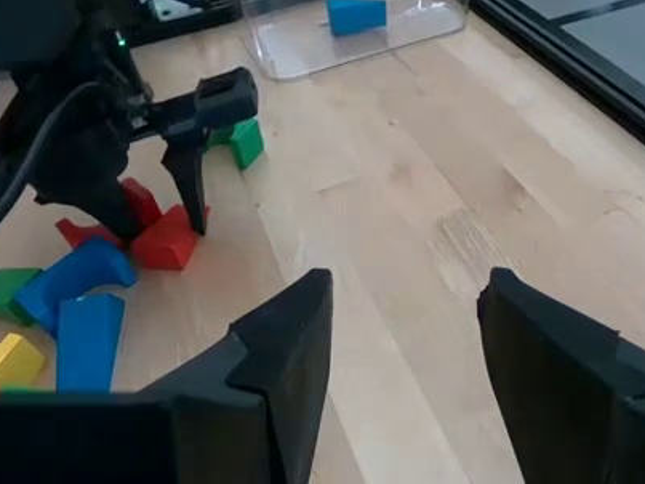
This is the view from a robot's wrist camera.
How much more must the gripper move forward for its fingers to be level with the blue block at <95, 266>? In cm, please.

Approximately 19.5 centimetres.

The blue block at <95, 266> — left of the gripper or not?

yes

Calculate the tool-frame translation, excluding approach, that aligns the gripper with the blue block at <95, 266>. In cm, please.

18.2 centimetres to the left / 10.1 centimetres down.

